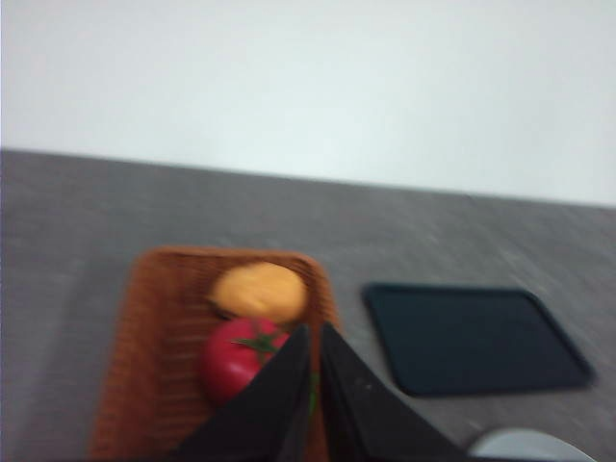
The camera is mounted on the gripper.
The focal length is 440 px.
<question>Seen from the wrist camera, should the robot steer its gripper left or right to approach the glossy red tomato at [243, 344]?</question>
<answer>left</answer>
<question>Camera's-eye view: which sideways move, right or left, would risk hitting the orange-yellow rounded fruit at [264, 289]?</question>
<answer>left</answer>
